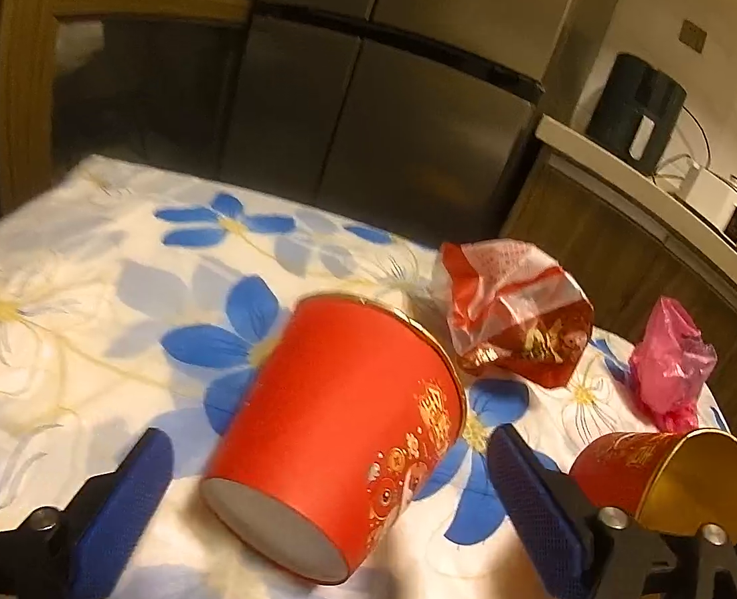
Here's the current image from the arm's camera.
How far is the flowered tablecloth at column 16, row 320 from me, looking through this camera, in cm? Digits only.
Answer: 14.1
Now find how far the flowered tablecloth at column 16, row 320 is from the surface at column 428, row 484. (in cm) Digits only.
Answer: 20.5
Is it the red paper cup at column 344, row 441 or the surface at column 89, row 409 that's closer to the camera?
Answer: red paper cup at column 344, row 441
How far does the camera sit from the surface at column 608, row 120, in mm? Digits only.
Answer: 884
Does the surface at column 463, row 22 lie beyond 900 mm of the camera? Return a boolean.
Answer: False
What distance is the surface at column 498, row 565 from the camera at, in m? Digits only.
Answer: 0.142
